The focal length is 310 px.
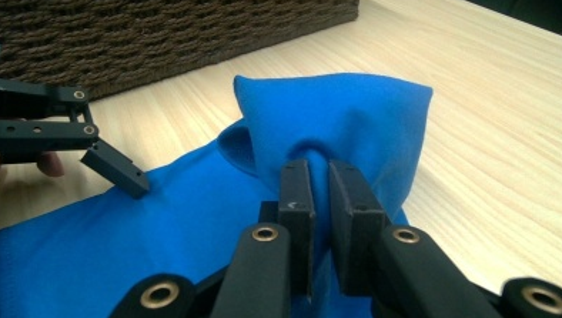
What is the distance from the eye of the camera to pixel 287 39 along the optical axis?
1.104 ft

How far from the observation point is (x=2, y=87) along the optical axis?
0.154m

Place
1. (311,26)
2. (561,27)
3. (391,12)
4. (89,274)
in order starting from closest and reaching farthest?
(89,274), (311,26), (391,12), (561,27)

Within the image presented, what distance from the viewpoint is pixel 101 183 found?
0.697 ft

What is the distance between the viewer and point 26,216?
195 millimetres

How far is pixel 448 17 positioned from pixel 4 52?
44.0 cm

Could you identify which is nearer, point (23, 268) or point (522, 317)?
point (522, 317)

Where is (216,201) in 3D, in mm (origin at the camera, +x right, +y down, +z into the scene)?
(-41, 27, 197)

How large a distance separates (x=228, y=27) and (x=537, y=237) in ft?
0.941

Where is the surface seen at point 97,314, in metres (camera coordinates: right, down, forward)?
(-0.091, 0.077, 0.153)

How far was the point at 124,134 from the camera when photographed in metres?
0.245

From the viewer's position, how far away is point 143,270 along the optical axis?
6.61 inches

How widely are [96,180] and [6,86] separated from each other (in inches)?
3.07

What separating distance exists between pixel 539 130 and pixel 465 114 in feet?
0.178

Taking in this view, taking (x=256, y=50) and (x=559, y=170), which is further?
(x=256, y=50)

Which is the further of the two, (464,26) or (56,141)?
(464,26)

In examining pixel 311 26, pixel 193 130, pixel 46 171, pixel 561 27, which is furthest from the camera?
pixel 561 27

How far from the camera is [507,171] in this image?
0.209m

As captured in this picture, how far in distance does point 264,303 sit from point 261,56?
0.301 m

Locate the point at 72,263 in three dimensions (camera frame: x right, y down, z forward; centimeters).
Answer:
(-11.6, 5.8, 17.2)

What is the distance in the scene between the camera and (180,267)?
168 mm

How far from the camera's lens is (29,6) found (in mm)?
212

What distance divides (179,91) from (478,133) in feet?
0.828
